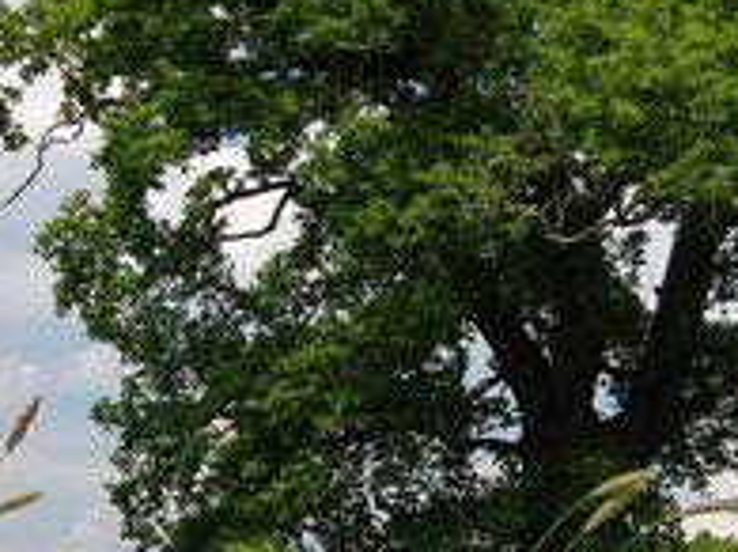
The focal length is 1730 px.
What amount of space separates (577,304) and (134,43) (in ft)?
18.4

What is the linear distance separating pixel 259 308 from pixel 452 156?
9.52 feet

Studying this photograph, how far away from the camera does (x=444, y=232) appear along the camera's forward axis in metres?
16.4

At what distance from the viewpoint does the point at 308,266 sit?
61.3 ft

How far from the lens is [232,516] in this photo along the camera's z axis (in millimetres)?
17339

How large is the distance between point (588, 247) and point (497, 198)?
310 centimetres

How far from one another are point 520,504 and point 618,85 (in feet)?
17.6

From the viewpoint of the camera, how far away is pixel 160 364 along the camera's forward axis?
18.5 meters

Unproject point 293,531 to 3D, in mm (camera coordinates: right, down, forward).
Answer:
(-768, 2642, 18107)

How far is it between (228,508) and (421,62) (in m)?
5.06

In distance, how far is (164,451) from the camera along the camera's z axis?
18.2 meters

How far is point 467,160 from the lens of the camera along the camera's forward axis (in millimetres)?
16254

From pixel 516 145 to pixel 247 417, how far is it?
3850 millimetres

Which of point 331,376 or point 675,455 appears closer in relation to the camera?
point 331,376

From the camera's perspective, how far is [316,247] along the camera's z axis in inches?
736

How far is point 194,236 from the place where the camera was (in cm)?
1848

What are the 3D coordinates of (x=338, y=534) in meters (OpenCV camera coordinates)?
(-0.31, 2.78, 18.73)

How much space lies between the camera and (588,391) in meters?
19.6

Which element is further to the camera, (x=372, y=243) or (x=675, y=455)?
(x=675, y=455)

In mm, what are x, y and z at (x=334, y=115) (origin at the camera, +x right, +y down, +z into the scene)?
(-341, -1667, 18104)
